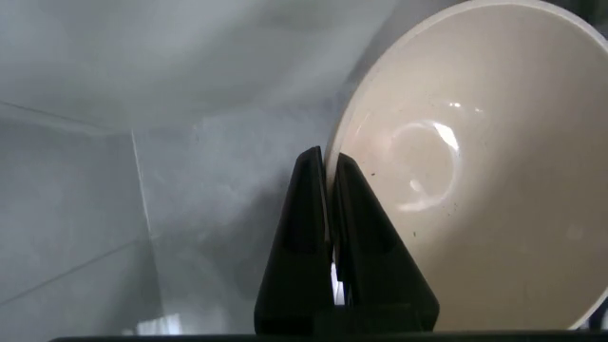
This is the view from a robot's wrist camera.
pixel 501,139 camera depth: 17cm
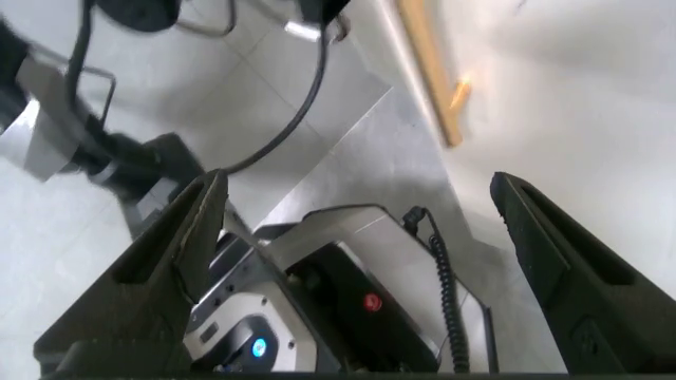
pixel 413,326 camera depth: 53cm
